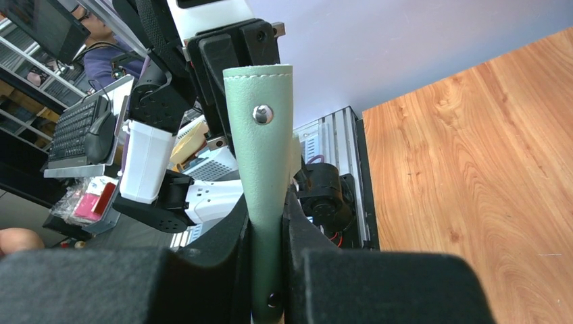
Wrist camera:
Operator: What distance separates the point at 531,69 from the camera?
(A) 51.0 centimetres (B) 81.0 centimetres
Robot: A
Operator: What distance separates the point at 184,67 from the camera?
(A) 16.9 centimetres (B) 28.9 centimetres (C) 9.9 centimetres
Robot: B
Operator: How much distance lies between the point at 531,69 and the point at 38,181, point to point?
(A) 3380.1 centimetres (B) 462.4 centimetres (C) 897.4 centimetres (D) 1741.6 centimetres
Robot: B
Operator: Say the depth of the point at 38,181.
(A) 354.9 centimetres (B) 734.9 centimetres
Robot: A
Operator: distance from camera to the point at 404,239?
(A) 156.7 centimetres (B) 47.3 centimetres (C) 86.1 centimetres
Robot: B
